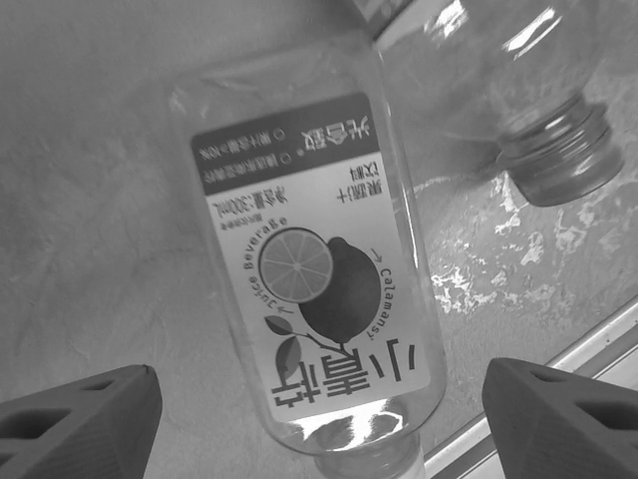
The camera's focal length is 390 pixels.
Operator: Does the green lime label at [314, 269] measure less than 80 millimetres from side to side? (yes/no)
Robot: Yes.
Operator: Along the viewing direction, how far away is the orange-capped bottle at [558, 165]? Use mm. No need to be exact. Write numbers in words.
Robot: One hundred thirteen millimetres.
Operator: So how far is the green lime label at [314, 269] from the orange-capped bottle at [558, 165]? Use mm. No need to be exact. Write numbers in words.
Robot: Seventy-eight millimetres.
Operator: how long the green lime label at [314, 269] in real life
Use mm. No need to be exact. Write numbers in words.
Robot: Ninety-one millimetres.
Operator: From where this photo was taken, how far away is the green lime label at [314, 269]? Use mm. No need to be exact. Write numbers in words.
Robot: One hundred sixteen millimetres.
